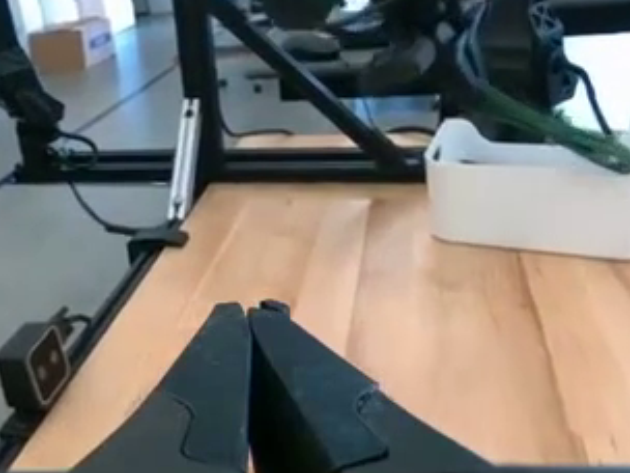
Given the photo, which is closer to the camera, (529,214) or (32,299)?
(529,214)

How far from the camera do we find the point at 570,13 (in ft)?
3.418

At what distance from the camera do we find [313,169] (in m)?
0.805

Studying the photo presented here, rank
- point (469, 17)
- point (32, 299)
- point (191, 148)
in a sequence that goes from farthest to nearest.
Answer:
point (32, 299), point (191, 148), point (469, 17)

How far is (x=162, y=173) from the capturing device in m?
0.824

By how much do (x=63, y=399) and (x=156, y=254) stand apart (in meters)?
0.224

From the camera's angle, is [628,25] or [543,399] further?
[628,25]

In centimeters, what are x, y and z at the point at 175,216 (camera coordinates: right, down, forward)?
(-15.5, -2.2, 73.0)

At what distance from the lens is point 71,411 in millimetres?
451

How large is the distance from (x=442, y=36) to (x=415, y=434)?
509 mm

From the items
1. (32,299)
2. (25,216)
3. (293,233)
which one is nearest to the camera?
(293,233)

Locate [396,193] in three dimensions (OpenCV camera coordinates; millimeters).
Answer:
(86, -47, 770)

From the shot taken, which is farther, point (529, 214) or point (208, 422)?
point (529, 214)

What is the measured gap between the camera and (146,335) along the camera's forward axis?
0.535 m

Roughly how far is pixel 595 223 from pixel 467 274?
0.113 metres

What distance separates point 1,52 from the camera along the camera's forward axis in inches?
30.74

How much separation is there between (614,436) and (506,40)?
409 mm

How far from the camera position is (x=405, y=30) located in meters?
0.531

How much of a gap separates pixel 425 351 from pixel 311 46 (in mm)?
757

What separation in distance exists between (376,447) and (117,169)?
828 millimetres

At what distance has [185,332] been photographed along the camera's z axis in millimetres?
537

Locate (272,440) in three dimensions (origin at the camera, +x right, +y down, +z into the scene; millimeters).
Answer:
(-6, 26, 85)

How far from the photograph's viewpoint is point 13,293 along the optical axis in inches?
86.37
